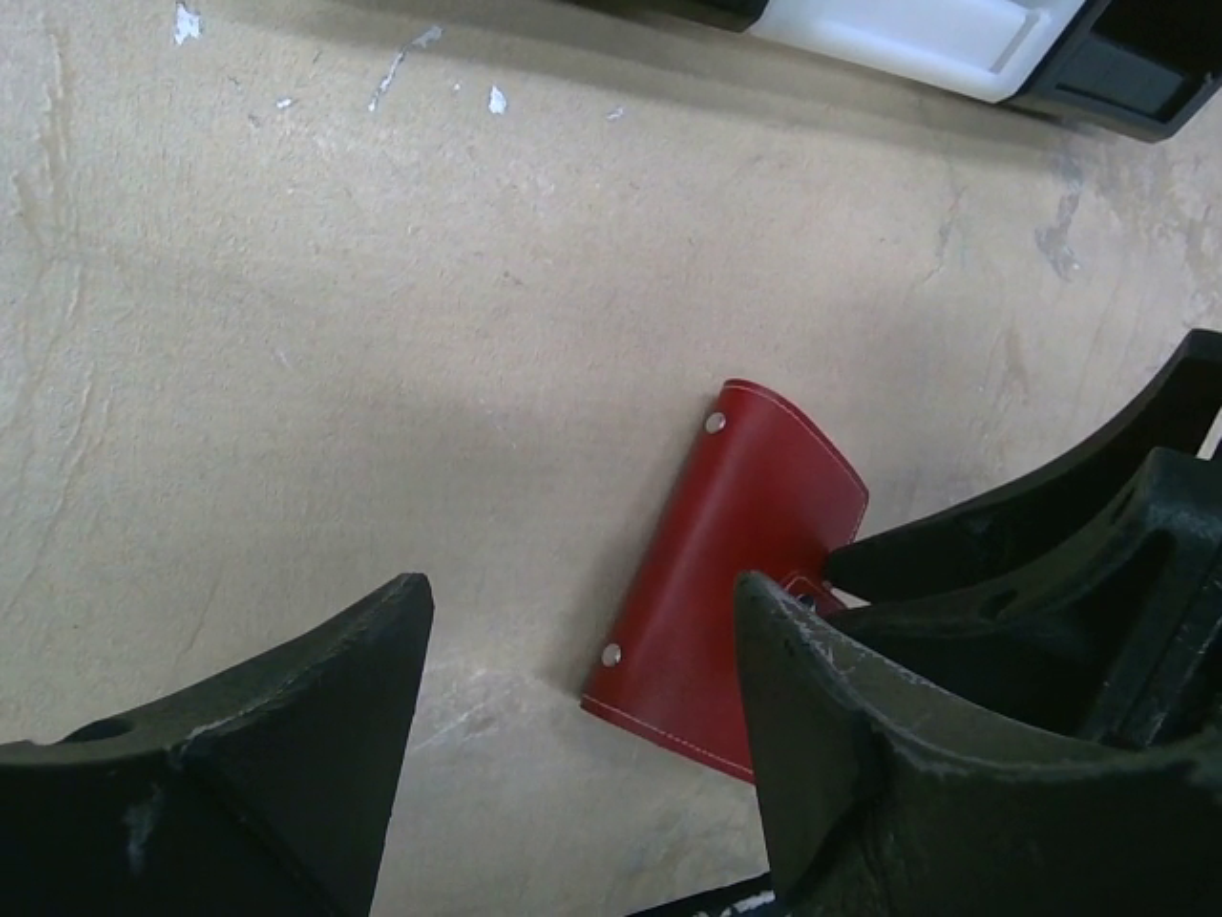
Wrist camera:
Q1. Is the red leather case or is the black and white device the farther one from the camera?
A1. the black and white device

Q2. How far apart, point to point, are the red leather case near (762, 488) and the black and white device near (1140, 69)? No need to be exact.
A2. 245 mm

